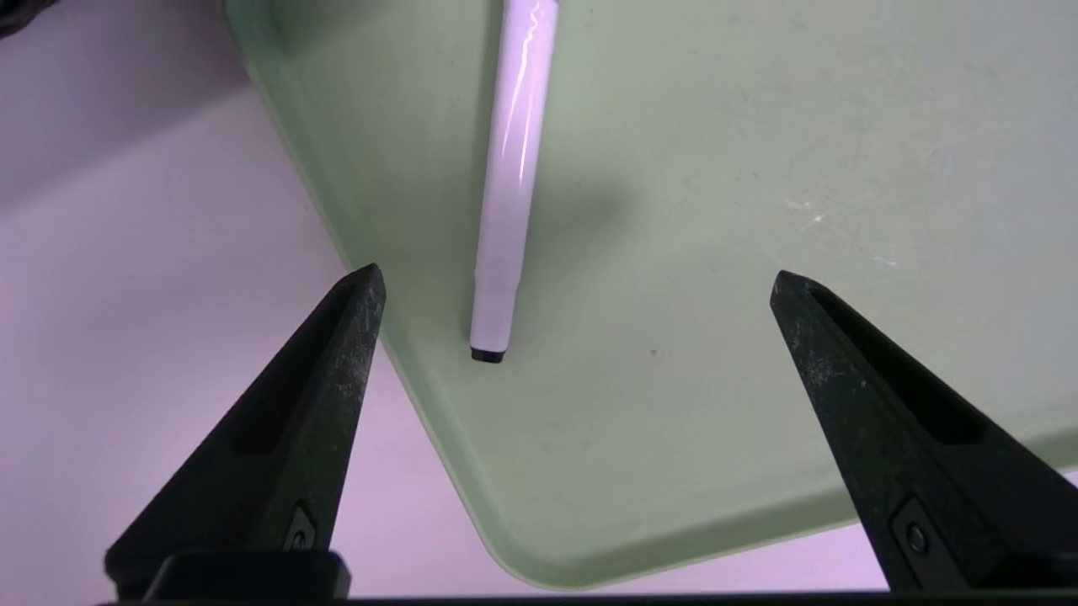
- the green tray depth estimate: 20.9 centimeters
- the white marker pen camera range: 15.8 centimeters
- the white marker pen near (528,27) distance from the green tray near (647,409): 13.9 centimeters
